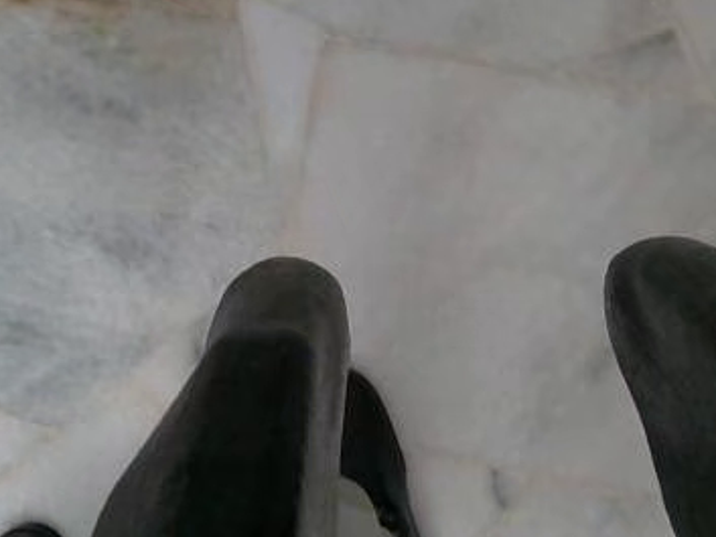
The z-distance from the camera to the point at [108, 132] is 26.0 inches.
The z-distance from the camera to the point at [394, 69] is 25.3 inches.
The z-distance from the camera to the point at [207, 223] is 25.6 inches.
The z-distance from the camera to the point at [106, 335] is 25.8 inches.
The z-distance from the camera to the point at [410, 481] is 24.9 inches.
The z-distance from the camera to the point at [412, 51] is 25.3 inches.
